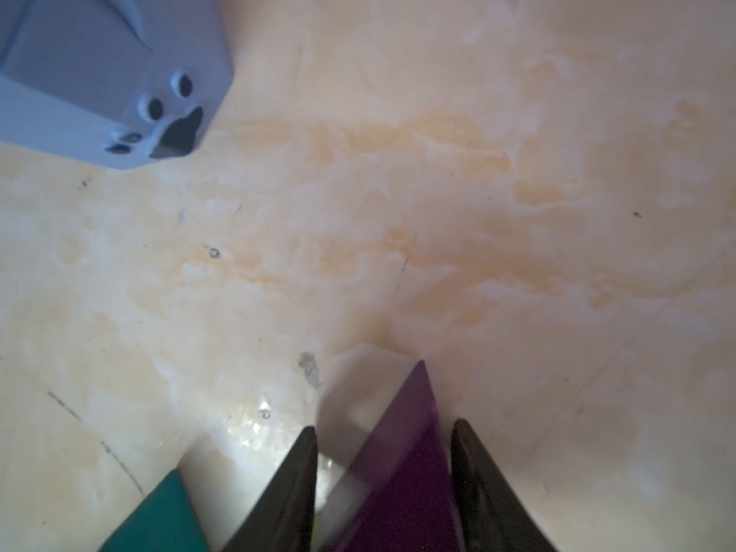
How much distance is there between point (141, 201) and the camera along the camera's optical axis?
0.317 feet

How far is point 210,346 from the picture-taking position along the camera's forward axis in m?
0.099

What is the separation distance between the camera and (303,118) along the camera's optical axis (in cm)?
9.2

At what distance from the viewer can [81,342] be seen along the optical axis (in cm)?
10.2

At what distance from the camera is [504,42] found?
8.7 cm

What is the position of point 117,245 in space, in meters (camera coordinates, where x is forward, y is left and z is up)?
(0.098, 0.079, 0.009)

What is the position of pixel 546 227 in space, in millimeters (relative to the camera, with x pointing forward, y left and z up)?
(90, -53, 13)

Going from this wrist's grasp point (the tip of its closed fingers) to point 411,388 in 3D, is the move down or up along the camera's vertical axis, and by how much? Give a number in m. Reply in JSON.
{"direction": "up", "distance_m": 0.018}

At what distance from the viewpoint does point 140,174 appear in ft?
0.314

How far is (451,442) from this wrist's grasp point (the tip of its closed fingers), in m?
0.024

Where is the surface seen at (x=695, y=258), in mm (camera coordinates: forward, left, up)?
(89, -96, 5)

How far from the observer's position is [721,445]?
92 millimetres

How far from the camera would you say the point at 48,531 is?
0.355 feet

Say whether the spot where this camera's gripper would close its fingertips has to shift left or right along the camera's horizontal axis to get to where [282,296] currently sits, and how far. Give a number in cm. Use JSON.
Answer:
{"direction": "left", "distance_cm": 2.9}

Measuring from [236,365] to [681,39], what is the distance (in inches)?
6.18

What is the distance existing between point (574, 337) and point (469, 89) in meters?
0.075

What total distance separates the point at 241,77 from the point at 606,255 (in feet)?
0.388

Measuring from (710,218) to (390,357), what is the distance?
10.0cm

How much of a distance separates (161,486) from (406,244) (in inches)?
4.06

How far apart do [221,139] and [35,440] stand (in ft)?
0.369

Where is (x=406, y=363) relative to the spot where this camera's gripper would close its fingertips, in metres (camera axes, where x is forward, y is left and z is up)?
(0.000, -0.010, 0.025)

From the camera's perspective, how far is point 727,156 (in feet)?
0.281
